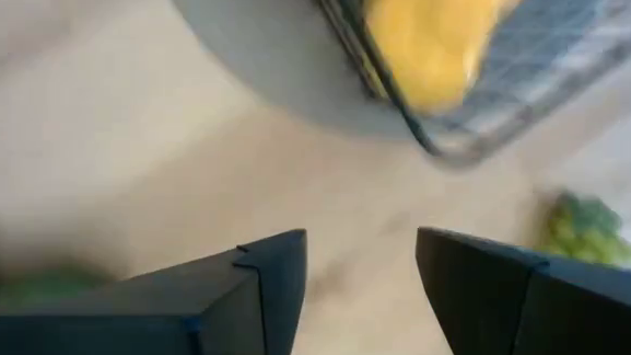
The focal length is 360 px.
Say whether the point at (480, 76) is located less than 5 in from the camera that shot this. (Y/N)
N
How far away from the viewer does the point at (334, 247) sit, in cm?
The camera is 28.1 cm from the point at (334, 247).
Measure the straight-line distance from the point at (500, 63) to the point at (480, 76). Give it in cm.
roughly 2.2 cm
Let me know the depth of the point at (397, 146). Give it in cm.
That's 27.8 cm.
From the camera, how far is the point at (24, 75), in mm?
The camera is 207 mm from the point at (24, 75).
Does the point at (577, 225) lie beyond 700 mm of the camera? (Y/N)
N
